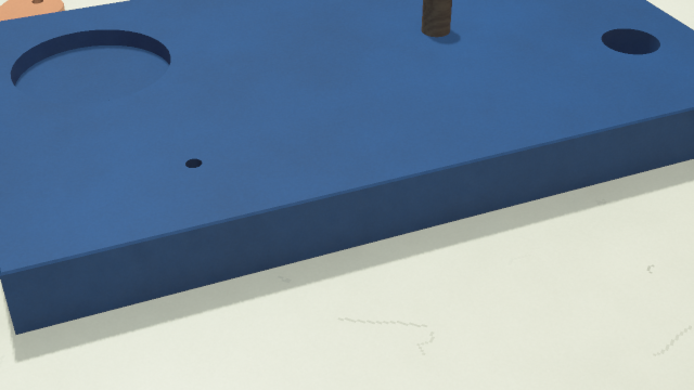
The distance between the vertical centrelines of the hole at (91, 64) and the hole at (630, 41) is 156 millimeters.
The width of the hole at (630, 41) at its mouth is 17 millimeters.
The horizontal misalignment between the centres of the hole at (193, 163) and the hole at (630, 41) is 137 millimeters.
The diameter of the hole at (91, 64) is 44 millimeters.
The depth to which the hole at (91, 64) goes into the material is 5 millimeters.
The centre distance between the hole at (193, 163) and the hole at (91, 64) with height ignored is 61 millimeters.
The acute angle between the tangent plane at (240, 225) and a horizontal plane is 90 deg.
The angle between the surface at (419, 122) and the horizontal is 0 deg.
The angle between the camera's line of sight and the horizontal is 36 deg.
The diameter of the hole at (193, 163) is 4 millimeters.
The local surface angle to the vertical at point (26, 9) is 89 deg.
